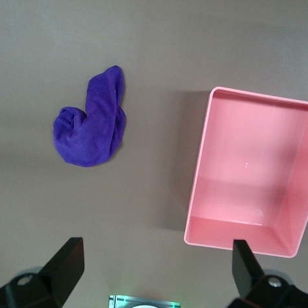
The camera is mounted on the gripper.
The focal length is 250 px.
Question: how much left or right till im lined up with the cloth @ 92,122
(Unit: inches) Tell me briefly.
Answer: Approximately 6.3 inches to the left.

Question: 30 inches forward along the gripper axis — would that still leave it short of the cloth @ 92,122? (Y/N)
Answer: N

Question: Camera frame question: should the TCP go up or down to point at the cloth @ 92,122? Tell me briefly.
Answer: It has to go up to point at the cloth @ 92,122.

